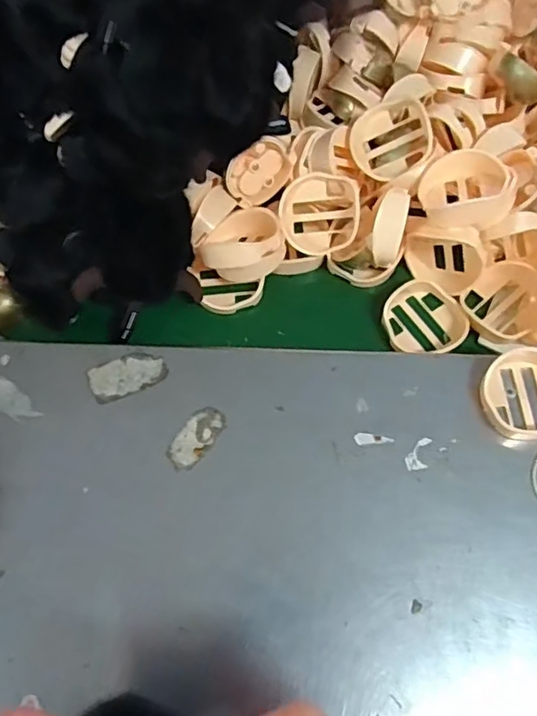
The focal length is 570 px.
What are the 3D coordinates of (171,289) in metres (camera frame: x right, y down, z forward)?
(-0.066, -0.047, 0.389)

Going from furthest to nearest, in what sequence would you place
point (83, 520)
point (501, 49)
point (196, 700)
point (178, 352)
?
point (501, 49) → point (178, 352) → point (83, 520) → point (196, 700)

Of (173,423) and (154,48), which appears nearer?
(154,48)

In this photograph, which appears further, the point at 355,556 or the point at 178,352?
the point at 178,352

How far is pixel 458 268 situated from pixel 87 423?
0.279m

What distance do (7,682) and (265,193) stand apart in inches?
13.49

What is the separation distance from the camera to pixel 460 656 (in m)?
0.311

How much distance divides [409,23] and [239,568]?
41.3 centimetres

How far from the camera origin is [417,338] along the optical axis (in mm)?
401

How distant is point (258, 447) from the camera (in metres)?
0.351

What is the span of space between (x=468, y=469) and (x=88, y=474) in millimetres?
231

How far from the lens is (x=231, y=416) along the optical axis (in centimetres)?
35.7

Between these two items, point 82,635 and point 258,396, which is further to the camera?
point 258,396

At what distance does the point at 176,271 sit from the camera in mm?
384

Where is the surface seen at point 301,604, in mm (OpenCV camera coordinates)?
(19, 139, 319)

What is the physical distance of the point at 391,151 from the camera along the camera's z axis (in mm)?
415

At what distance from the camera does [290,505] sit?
0.339 meters

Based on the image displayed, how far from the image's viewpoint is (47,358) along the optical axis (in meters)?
0.369

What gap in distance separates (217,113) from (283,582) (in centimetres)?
26.8

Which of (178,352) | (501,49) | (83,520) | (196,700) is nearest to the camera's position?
(196,700)

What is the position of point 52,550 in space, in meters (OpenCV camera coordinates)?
(-0.124, 0.111, 0.326)

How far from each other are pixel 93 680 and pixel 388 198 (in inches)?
13.06

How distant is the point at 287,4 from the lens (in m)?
0.403
